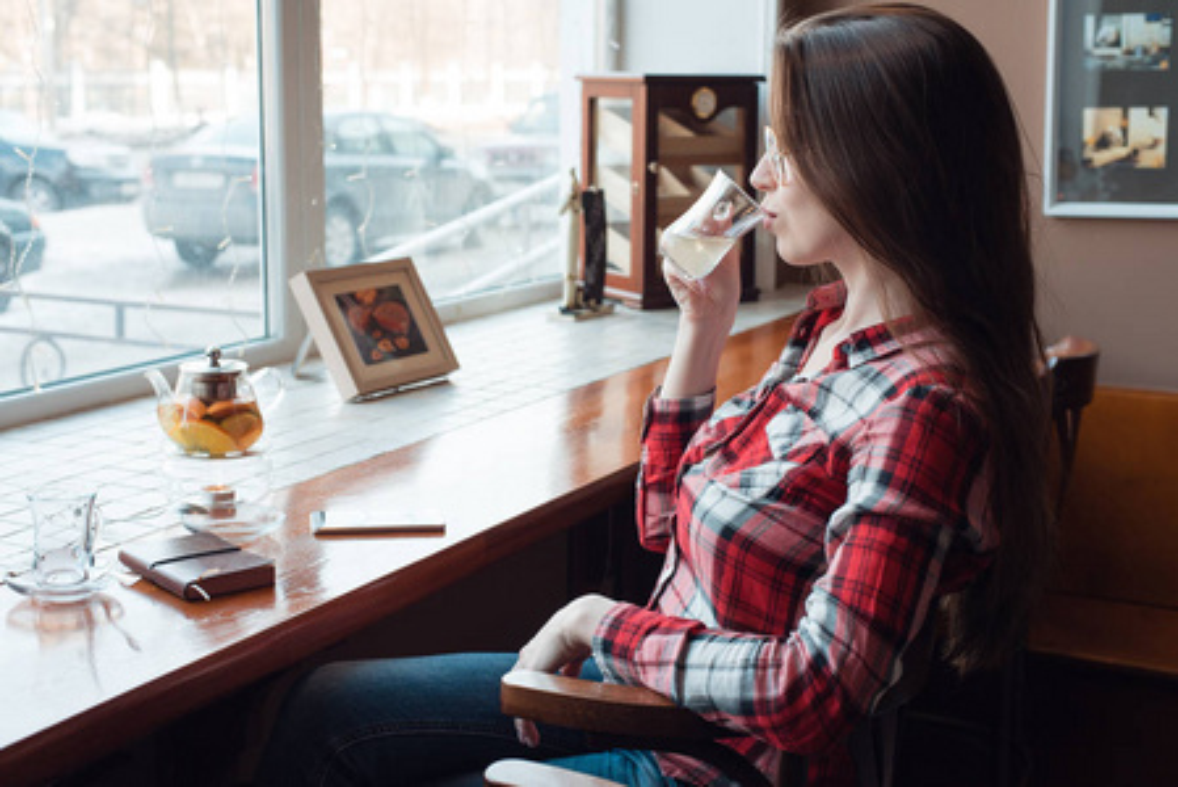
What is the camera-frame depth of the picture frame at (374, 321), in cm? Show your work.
Edges: (339, 266), (394, 392)
True size across the view ~ 21.7 cm
Size in the image = sqrt((394 - 339)**2 + (392 - 266)**2) = 137 px
Focal length ~ 1420 px
Distance from the camera = focal length * true size / size in the image = 1420 * 21.7 / 137 = 224.9 cm
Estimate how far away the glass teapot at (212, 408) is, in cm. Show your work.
Edges: (209, 348), (245, 454)
True size across the view ~ 12.9 cm
Size in the image = sqrt((245 - 209)**2 + (454 - 348)**2) = 112 px
Distance from the camera = focal length * true size / size in the image = 1420 * 12.9 / 112 = 163.6 cm
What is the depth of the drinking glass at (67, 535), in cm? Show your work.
Edges: (63, 488), (63, 595)
True size across the view ~ 10.3 cm
Size in the image = 595 - 488 = 107 px
Distance from the camera = focal length * true size / size in the image = 1420 * 10.3 / 107 = 136.7 cm
